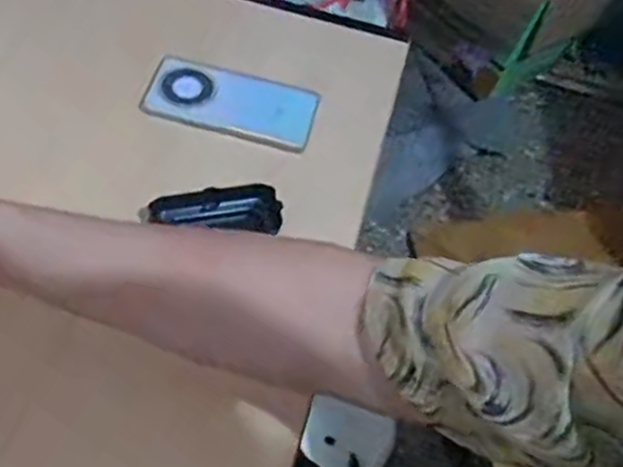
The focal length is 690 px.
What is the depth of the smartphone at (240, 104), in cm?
68.2
